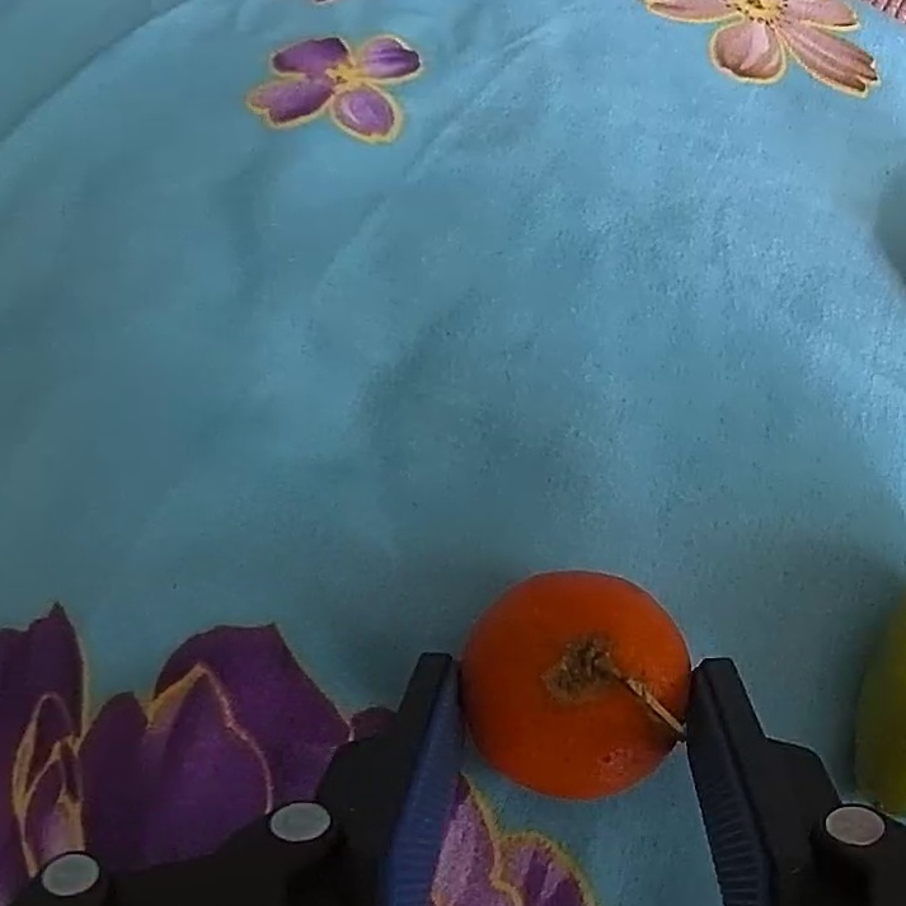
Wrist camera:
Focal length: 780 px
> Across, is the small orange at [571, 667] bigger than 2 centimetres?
Yes
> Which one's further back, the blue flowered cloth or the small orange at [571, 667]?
The blue flowered cloth
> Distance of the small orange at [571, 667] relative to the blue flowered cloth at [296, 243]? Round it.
10 centimetres
